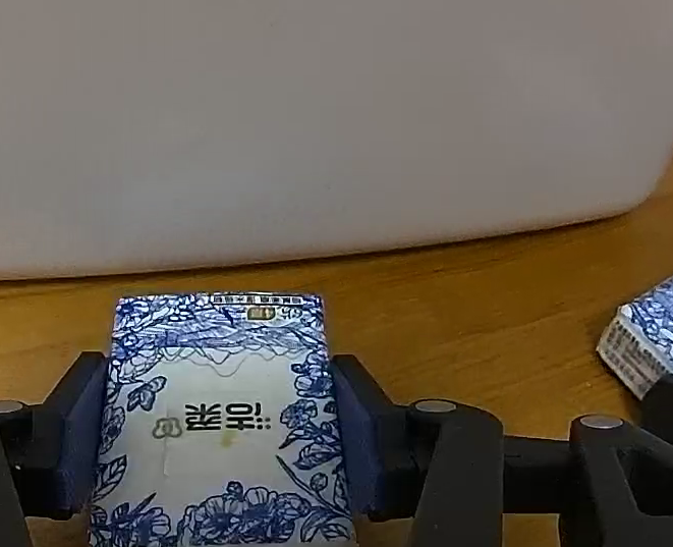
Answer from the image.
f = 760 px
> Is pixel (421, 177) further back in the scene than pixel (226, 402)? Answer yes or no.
Yes.
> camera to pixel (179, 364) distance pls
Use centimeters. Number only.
14.1
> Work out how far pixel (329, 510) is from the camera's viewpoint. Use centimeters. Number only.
12.2
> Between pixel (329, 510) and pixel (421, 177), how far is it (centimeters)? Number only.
9.1
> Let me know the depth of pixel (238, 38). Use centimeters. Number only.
13.9
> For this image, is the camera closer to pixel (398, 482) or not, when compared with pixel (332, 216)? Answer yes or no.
Yes.
